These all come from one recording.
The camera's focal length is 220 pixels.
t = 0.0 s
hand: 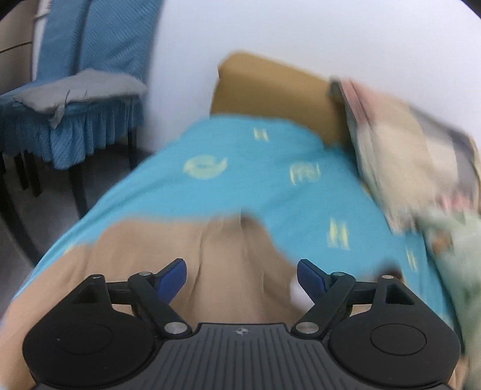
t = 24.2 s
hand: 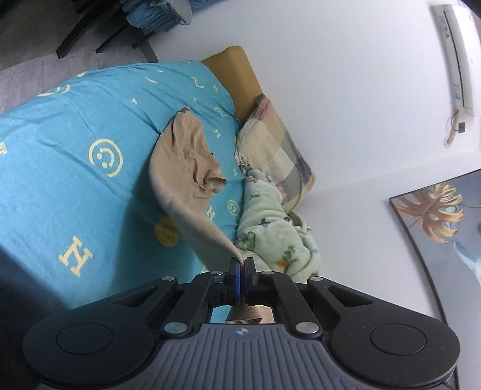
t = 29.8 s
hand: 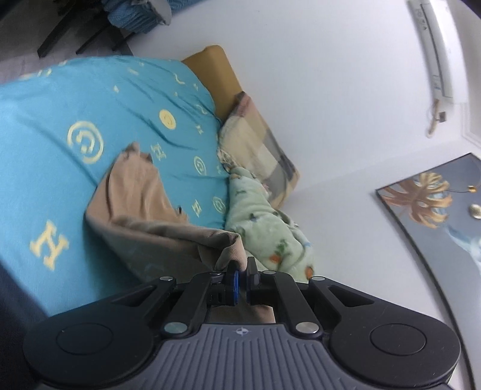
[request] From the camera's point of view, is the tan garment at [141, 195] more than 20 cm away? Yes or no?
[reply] yes
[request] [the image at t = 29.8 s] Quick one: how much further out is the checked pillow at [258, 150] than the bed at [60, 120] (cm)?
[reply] 92.1
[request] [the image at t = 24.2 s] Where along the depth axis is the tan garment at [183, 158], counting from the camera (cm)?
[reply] 55.6
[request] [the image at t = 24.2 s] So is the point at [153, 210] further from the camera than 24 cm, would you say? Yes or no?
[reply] yes
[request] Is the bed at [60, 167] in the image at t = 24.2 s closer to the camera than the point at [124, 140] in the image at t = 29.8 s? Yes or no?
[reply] yes
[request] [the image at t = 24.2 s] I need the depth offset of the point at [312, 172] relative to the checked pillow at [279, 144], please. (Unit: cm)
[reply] 23.4
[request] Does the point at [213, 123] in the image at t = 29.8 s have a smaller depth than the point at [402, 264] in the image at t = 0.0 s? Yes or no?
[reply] no
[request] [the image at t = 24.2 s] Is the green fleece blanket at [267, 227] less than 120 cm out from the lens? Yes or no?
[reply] yes
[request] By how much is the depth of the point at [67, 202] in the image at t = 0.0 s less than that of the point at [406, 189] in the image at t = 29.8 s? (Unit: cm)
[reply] 40.9
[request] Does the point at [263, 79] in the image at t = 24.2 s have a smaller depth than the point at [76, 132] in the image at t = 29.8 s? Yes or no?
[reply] no
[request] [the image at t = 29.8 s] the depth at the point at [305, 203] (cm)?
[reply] 148.6
